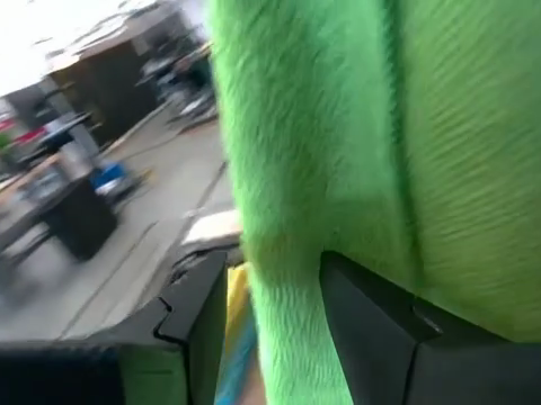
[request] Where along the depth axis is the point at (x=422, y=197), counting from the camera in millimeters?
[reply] 99 mm
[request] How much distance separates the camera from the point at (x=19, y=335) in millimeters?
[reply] 2528 mm
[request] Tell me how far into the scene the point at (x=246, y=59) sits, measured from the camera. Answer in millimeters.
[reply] 98 mm
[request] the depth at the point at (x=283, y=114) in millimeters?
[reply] 101 mm
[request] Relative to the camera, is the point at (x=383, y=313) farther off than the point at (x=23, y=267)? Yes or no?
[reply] no
